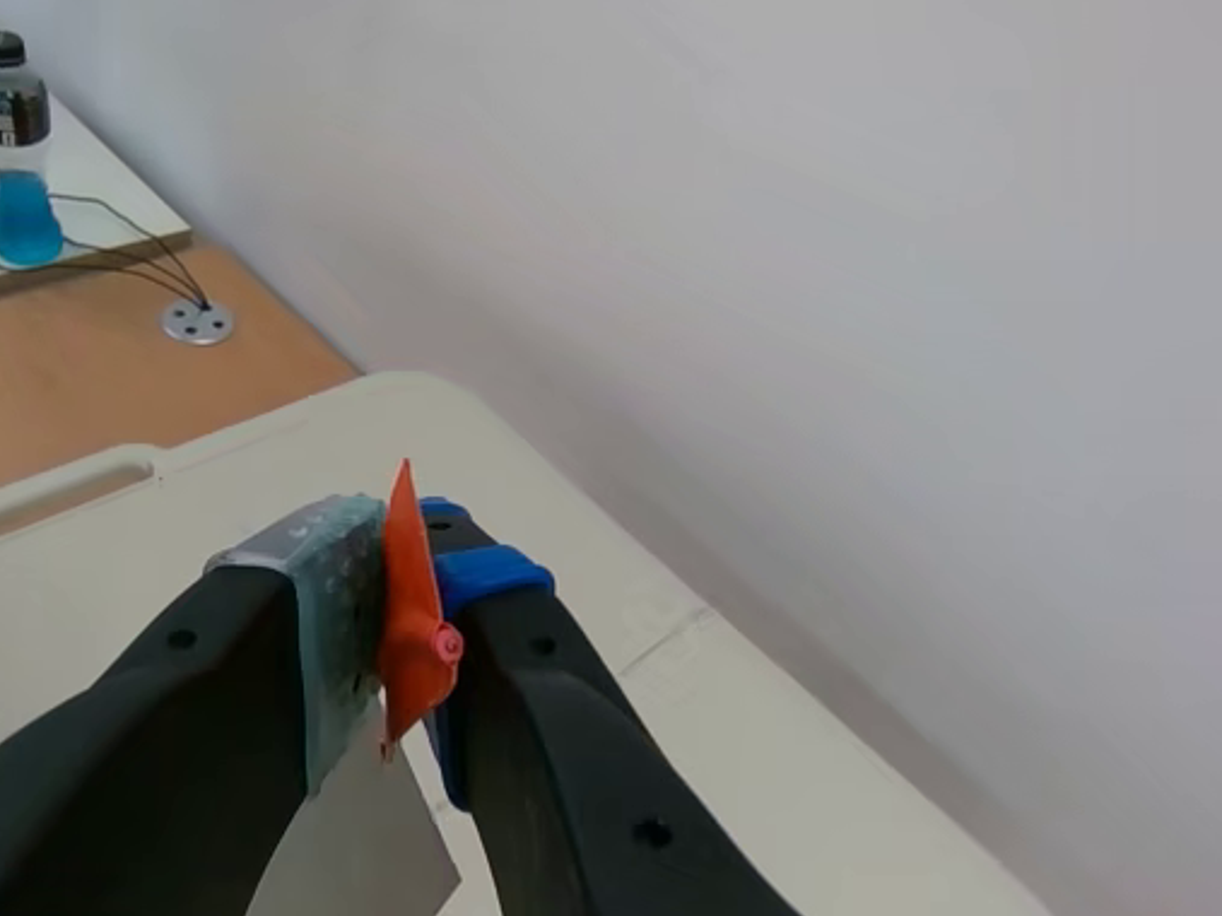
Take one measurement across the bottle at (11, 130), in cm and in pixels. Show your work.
Physical span ≈ 22.0 cm
Endpoints: (1, 33), (27, 263)
Span in pixels = sqrt((27 - 1)^2 + (263 - 33)^2) = 231 px
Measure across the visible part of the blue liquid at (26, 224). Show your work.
Physical span ≈ 9.2 cm
Endpoints: (26, 172), (26, 263)
Span in pixels = 263 - 172 = 91 px
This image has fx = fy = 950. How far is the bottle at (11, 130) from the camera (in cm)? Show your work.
Distance from the camera = focal length * physical span / span in pixels = 950 * 22.0 / 231 = 90.5 cm
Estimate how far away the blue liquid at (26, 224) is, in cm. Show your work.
Distance from the camera = focal length * physical span / span in pixels = 950 * 9.2 / 91 = 96.0 cm
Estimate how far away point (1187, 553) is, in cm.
49.1
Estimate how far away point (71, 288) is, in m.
0.98
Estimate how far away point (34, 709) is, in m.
0.44
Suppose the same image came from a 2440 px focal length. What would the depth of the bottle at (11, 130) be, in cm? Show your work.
Distance from the camera = focal length * physical span / span in pixels = 2440 * 22.0 / 231 = 232.4 cm
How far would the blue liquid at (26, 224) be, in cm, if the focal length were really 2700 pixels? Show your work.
Distance from the camera = focal length * physical span / span in pixels = 2700 * 9.2 / 91 = 273.0 cm
